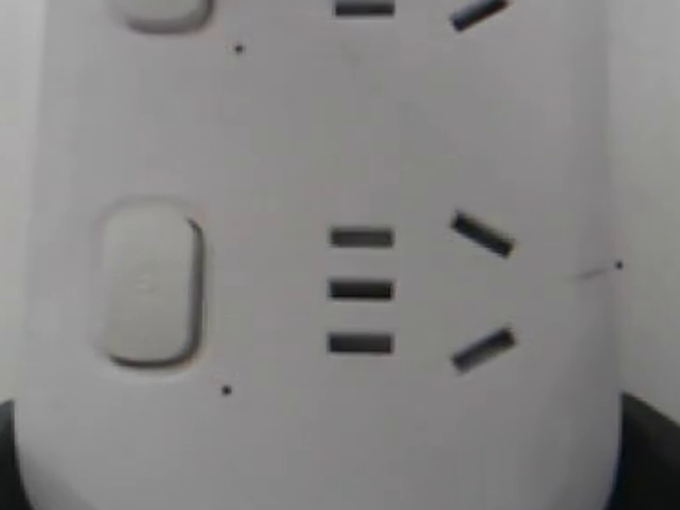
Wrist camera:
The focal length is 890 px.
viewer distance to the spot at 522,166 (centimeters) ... 10
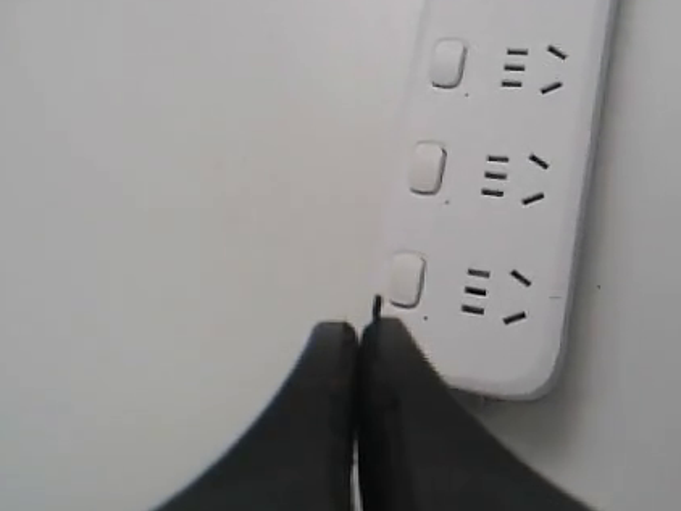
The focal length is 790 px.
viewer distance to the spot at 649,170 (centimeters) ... 29
